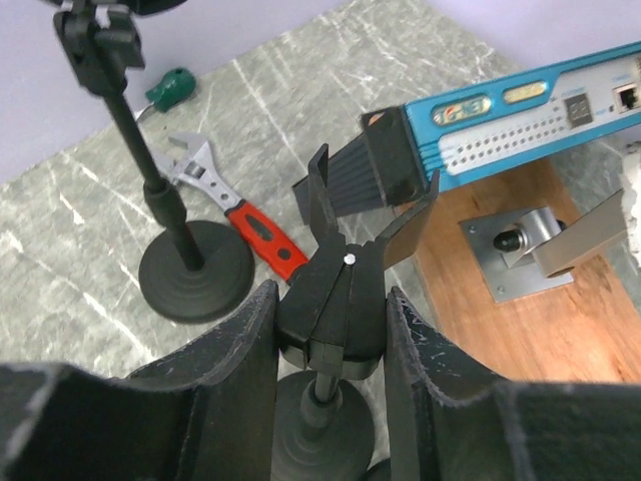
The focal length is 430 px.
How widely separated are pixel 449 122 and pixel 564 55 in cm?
55.7

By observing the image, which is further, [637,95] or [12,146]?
[12,146]

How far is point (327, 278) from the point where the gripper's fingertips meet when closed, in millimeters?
17

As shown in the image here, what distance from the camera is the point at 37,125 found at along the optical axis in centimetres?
47.4

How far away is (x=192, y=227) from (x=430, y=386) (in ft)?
1.364

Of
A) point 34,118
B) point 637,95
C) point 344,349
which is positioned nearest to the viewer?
point 344,349

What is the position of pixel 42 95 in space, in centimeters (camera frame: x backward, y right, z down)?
(-45.7, -27.9, -14.6)

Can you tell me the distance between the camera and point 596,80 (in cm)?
21.5

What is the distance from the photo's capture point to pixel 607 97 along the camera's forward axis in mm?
217

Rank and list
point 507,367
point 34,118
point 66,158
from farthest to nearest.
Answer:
point 66,158, point 34,118, point 507,367

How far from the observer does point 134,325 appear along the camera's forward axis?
1.381ft

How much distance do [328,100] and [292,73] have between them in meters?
0.066

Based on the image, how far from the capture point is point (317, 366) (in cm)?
12.9

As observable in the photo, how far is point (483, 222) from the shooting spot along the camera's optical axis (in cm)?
47.7

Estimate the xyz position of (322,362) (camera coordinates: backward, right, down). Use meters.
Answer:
(-0.127, 0.001, 0.036)

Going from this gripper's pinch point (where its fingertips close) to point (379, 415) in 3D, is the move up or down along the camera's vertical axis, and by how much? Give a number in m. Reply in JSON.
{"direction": "down", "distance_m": 0.142}

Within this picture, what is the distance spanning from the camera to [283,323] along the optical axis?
4.83 inches

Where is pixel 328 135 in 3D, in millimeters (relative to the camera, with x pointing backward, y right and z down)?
(-545, 11, -131)

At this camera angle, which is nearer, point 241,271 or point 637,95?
point 637,95

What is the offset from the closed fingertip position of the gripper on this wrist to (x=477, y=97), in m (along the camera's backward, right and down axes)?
(-0.045, 0.066, -0.084)

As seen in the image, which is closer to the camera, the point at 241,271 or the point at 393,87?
the point at 241,271

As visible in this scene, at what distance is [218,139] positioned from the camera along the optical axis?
1.742ft

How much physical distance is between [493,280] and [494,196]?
4.39 inches

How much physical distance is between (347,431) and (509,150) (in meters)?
0.274

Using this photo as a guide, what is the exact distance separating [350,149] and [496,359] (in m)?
0.270

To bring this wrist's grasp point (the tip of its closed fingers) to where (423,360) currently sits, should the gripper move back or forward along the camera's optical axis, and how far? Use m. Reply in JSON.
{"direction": "back", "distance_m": 0.066}

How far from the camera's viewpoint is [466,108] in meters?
0.193
